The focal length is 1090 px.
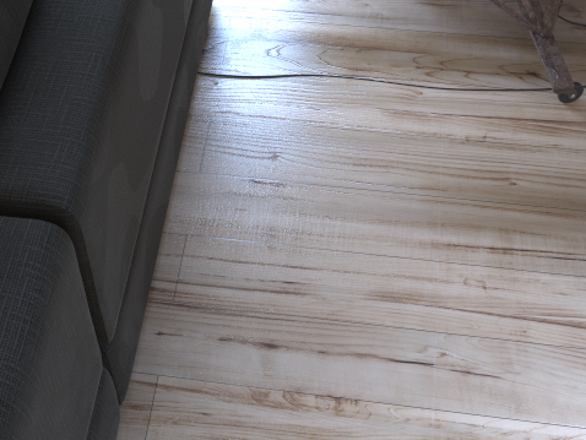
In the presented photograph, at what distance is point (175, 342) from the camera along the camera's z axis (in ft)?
6.05

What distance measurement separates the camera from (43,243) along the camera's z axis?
126cm

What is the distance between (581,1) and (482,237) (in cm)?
65

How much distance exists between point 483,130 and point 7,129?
1052mm

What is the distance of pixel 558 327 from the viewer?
188 centimetres

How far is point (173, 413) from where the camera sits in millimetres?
1772

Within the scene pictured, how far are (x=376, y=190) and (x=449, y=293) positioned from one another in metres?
0.24

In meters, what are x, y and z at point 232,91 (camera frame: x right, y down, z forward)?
(-0.12, -0.26, 2.16)

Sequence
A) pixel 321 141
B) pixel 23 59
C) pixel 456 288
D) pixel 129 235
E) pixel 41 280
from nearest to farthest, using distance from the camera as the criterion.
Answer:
pixel 41 280 → pixel 23 59 → pixel 129 235 → pixel 456 288 → pixel 321 141

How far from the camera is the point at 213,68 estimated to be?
220cm

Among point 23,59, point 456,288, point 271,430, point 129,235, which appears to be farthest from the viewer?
point 456,288

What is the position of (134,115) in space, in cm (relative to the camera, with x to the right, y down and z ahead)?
(-23, -15, 156)

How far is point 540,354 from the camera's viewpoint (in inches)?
72.6

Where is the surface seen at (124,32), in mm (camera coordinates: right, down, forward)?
(-233, -259, 1477)

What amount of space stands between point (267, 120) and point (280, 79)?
0.11 meters

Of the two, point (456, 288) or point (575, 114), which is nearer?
point (456, 288)

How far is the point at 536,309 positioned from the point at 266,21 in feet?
2.71

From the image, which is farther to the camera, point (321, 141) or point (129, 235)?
point (321, 141)

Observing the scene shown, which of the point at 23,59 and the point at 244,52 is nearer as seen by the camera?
the point at 23,59

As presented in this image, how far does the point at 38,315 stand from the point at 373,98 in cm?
109

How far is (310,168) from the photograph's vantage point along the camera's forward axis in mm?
2056

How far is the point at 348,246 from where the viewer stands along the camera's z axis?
1.96 metres

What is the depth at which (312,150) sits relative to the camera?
6.83 ft
